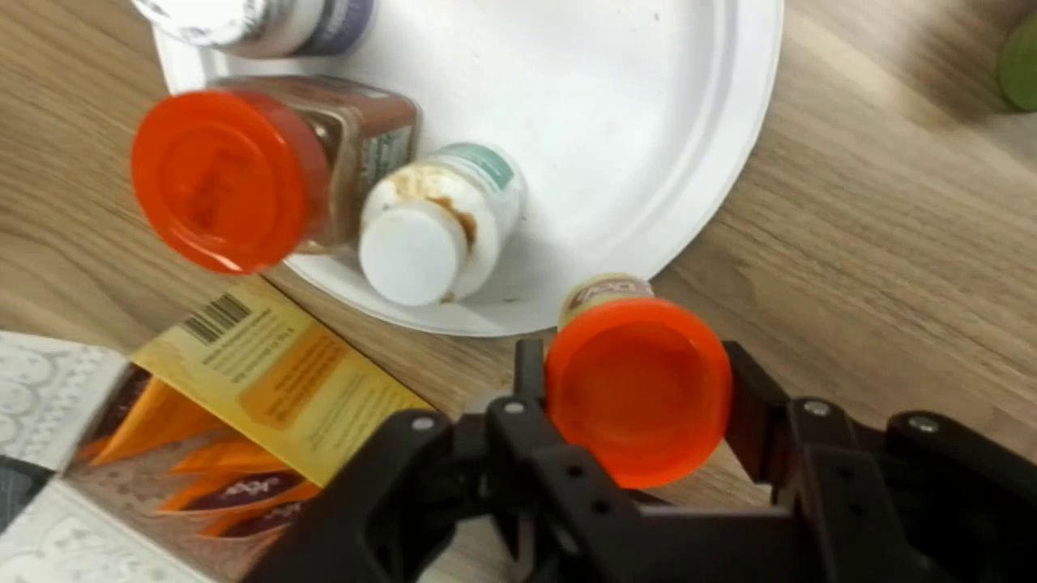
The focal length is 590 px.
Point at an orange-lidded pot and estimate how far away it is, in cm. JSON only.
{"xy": [638, 367], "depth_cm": 15.7}
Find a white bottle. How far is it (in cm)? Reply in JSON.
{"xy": [444, 207], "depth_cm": 16.7}
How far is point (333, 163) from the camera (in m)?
0.16
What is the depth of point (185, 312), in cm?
28.2
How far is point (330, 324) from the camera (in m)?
0.28
